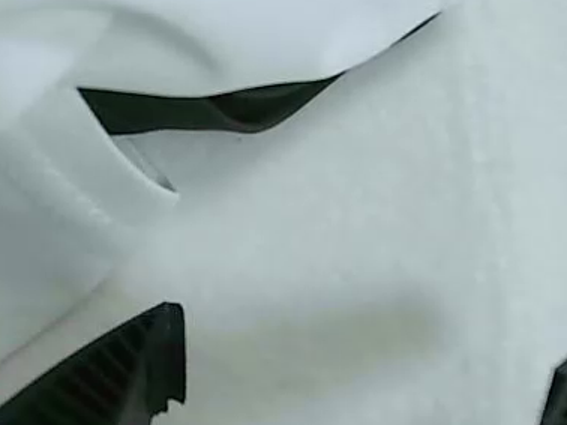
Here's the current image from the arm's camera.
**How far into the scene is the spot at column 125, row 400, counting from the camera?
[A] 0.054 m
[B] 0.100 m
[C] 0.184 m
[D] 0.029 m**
B

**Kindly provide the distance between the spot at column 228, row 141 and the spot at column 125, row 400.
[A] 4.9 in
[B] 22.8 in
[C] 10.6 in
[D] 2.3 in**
D

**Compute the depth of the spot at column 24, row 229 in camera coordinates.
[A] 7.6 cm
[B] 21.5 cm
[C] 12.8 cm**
C

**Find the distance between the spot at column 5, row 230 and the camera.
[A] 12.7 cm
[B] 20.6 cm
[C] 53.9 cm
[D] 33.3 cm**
A

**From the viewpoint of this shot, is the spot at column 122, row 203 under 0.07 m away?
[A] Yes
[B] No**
B

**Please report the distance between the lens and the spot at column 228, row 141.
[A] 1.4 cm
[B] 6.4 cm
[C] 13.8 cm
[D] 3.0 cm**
C

